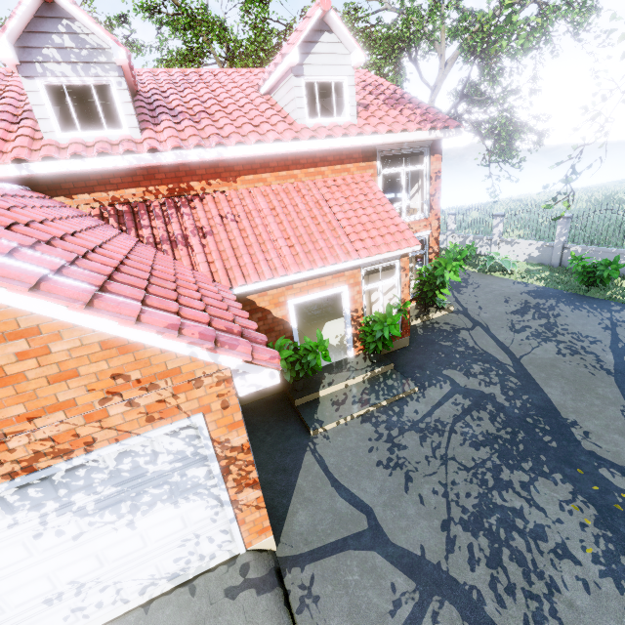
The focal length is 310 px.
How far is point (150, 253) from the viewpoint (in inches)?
252

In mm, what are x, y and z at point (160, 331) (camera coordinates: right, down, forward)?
(-1435, 180, 2953)

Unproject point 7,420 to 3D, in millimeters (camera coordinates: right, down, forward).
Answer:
(-2859, 1011, 2928)

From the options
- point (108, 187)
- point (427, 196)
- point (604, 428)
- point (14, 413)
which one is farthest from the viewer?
point (427, 196)

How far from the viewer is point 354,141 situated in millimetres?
8984

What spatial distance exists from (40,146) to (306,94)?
6.63 m

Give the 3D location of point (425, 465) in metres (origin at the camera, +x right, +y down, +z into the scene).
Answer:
(2.17, 2.94, 6.00)

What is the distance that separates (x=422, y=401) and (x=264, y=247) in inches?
215

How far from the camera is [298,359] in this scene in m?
7.60

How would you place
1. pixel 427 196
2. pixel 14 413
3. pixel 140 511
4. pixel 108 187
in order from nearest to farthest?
pixel 14 413
pixel 140 511
pixel 108 187
pixel 427 196

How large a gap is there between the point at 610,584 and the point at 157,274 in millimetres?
7563

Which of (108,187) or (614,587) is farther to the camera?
(108,187)

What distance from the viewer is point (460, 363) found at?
8.95 m

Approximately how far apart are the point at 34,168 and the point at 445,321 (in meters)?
12.2

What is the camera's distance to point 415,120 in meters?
10.1

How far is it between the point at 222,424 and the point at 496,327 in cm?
1005

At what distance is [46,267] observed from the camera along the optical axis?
299 cm

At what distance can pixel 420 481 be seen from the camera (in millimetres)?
5695

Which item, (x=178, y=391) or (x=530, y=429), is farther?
(x=530, y=429)

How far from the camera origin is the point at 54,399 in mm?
3035

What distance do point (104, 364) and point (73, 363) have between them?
0.25 metres

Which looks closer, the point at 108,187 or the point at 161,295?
the point at 161,295

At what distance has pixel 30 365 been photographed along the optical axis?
9.43 feet
